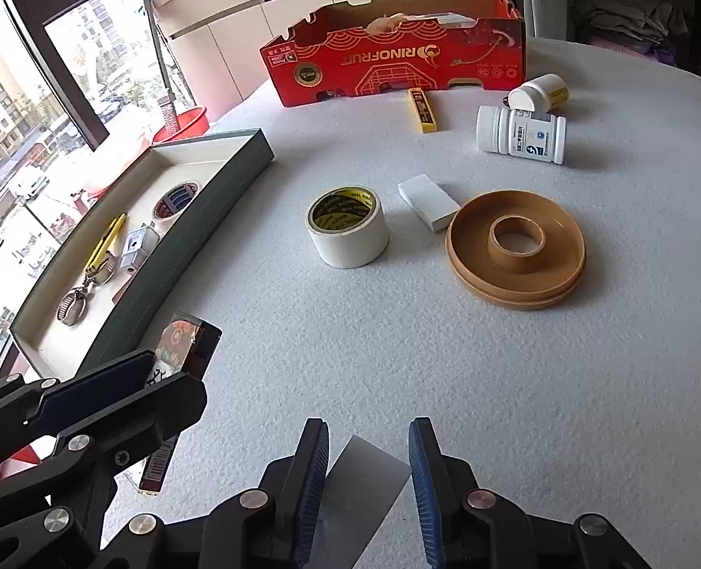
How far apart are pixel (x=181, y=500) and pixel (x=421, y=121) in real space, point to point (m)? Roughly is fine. ~0.34 m
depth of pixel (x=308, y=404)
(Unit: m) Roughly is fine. ~0.18 m
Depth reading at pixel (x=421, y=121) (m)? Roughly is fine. ~0.31 m
